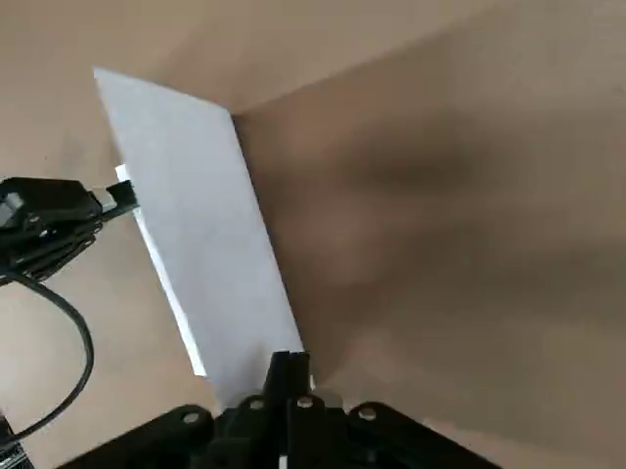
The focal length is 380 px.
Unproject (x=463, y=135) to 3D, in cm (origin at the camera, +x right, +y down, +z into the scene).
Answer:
(6.9, -4.7, 17.4)

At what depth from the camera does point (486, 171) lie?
0.173 metres

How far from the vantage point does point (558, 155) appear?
15.6 centimetres

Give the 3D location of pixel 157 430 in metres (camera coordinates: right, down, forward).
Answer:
(-0.040, 0.050, 0.097)

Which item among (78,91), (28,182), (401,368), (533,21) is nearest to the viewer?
(533,21)

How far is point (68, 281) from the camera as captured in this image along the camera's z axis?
445 mm

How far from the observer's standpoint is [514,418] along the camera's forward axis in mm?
207

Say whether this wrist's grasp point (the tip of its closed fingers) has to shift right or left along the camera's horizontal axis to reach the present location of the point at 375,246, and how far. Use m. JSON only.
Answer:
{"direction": "right", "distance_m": 0.044}

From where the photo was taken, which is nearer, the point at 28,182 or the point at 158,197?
the point at 158,197

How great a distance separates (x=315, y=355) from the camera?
0.276 m

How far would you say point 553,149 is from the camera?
15.7 centimetres

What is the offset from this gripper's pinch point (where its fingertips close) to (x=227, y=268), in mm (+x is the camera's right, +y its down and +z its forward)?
(-36, -38, 40)

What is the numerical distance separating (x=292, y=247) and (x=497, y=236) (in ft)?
0.410

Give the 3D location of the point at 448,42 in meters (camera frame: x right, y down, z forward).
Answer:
(0.059, -0.085, 0.164)

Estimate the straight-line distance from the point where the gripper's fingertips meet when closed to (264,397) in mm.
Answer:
43

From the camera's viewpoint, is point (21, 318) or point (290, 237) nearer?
point (290, 237)

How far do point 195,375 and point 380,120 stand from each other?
11.85 inches

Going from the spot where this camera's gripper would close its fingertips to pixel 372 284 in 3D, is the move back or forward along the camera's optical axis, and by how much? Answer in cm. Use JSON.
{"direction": "forward", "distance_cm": 7.3}

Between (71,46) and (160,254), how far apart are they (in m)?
0.269

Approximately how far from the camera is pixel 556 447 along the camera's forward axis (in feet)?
0.653

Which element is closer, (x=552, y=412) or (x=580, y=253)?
(x=580, y=253)

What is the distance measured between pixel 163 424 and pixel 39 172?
1.397ft

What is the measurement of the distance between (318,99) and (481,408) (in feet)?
0.650

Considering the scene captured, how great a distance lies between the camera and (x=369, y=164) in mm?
204

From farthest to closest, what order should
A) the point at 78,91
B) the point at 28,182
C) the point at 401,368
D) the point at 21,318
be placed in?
1. the point at 21,318
2. the point at 78,91
3. the point at 401,368
4. the point at 28,182

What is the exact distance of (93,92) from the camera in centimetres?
31.6

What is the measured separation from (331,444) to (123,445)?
0.051 meters
